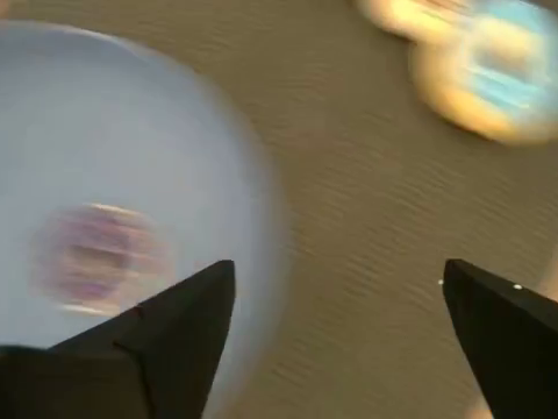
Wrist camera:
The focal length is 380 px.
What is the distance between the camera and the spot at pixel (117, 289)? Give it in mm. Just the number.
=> 182
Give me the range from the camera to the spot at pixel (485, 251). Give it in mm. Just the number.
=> 209
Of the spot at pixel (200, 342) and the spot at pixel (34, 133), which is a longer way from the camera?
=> spot at pixel (34, 133)
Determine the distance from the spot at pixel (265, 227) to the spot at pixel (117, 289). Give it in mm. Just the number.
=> 76
